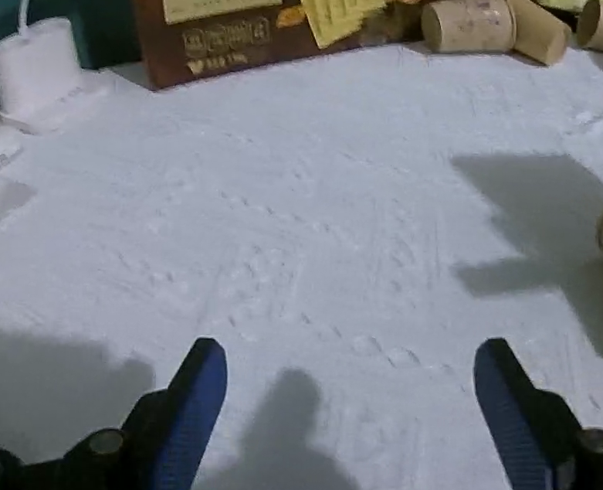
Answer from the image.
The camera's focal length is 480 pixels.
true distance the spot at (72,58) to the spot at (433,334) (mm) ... 413
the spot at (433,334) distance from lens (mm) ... 221
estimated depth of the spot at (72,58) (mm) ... 407
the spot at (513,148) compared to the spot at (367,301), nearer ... spot at (367,301)
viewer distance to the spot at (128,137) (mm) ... 360
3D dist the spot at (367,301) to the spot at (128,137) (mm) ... 241
